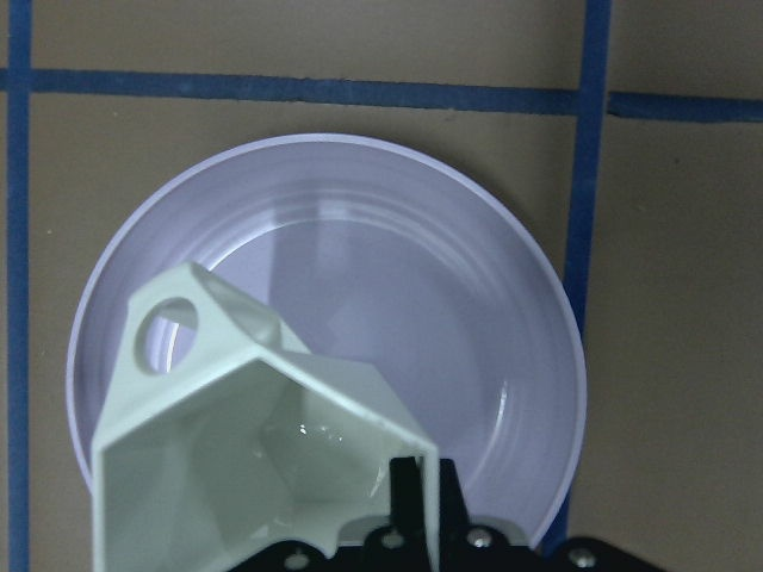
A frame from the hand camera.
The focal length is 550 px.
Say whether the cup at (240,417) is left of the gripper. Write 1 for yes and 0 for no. 1
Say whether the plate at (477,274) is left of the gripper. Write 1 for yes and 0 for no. 0
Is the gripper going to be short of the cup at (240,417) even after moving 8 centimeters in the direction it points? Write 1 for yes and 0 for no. 0
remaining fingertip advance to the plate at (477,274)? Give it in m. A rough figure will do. 0.06
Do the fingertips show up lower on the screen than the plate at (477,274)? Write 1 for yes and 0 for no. 1
